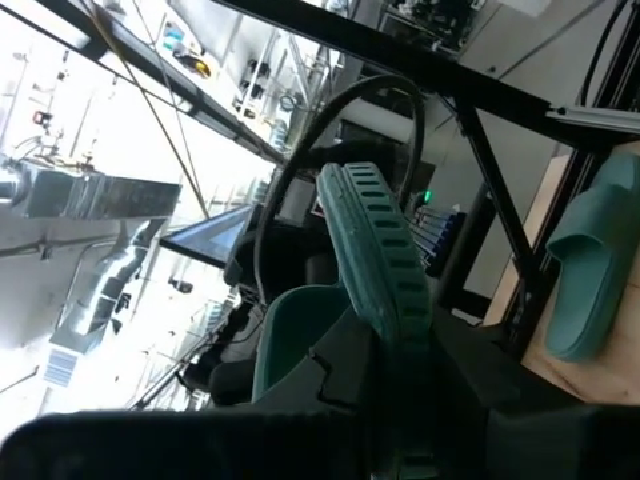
Straight-line distance, the spot at (x=598, y=314) to the spot at (x=82, y=266)? In meters, please. Number only.
Answer: 4.0
What's the spatial distance between the spot at (x=151, y=304) and the spot at (x=7, y=164)? In meters, please. Number only.
Answer: 1.8
Of the spot at (x=598, y=314) and the spot at (x=298, y=71), which one is farther from the camera?
Answer: spot at (x=298, y=71)
does the spot at (x=151, y=304) sit further than 2.3 m away from the lens
(Y/N)
Answer: Y
Range to the spot at (x=571, y=370)? In meters, please. Number only.
Answer: 0.5
Farther one, the spot at (x=82, y=266) or the spot at (x=7, y=164)?
Answer: spot at (x=82, y=266)
The spot at (x=176, y=306): more than 7 m from the lens or not? (Y/N)
Answer: N
